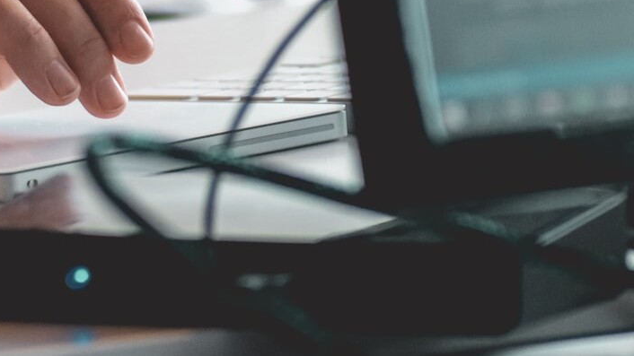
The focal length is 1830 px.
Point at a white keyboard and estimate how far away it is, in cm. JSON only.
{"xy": [271, 89], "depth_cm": 85.7}
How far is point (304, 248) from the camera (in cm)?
55.9
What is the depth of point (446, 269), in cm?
54.6
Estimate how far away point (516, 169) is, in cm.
54.8
